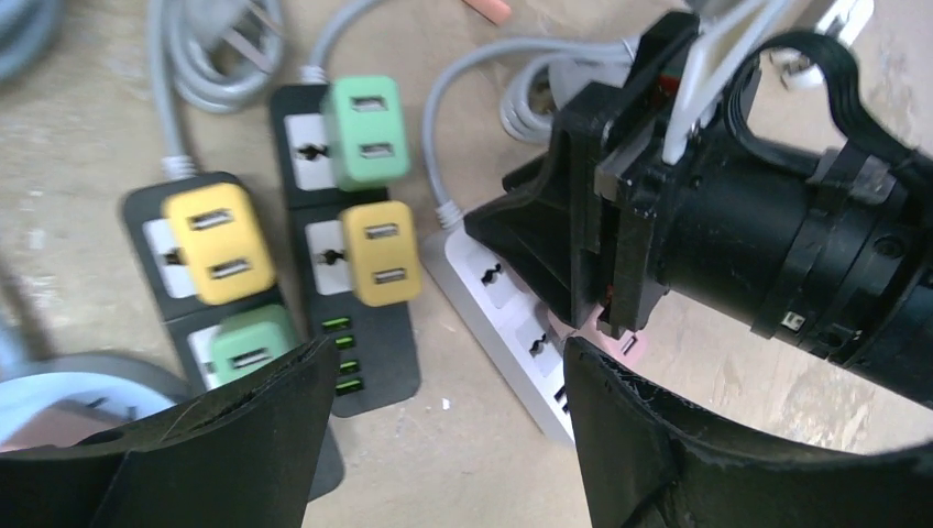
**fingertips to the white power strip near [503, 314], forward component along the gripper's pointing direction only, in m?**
Around 0.075 m.

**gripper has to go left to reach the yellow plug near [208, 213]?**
Yes.

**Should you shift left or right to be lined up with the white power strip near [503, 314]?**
Right.

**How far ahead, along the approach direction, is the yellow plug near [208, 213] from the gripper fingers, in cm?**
Around 4.2 cm.

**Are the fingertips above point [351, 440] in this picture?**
Yes.

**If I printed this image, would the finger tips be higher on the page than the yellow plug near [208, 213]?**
No.

